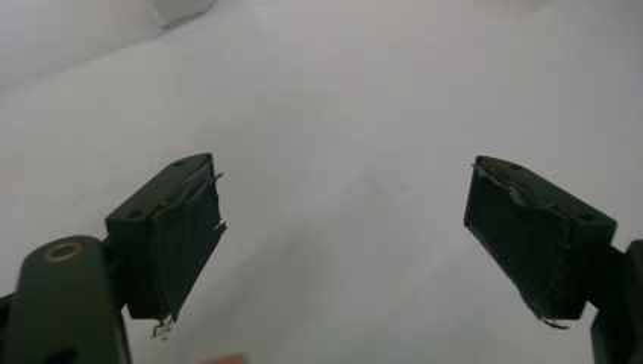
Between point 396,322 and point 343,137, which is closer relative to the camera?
point 396,322

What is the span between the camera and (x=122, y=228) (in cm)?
6.9

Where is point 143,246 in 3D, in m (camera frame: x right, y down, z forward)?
(-0.038, 0.014, 0.070)

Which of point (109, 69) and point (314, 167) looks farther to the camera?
point (109, 69)

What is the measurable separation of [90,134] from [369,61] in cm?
16.3

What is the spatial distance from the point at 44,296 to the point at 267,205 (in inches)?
3.86

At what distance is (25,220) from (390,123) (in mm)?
178

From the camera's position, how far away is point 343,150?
0.17m

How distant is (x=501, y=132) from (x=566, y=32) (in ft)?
0.42

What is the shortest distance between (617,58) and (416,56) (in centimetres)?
15.3

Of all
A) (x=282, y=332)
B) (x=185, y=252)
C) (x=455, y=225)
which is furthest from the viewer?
(x=455, y=225)

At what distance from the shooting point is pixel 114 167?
0.505 feet

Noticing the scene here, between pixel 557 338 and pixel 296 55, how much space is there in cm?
19.7

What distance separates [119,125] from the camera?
167mm

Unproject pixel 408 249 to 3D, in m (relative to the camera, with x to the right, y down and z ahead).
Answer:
(0.040, 0.031, 0.148)

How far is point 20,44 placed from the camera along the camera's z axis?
0.19m

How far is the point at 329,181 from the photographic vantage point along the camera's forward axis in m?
0.16

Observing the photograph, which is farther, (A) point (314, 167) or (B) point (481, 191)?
(A) point (314, 167)

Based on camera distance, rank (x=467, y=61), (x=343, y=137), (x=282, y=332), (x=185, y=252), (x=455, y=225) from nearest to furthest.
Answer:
(x=185, y=252) → (x=282, y=332) → (x=455, y=225) → (x=343, y=137) → (x=467, y=61)

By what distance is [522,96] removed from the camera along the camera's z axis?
8.18 inches

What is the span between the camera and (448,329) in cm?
13.2

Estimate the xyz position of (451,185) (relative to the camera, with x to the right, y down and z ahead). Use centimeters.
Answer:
(6.7, 0.2, 16.8)

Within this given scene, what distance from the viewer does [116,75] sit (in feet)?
0.60
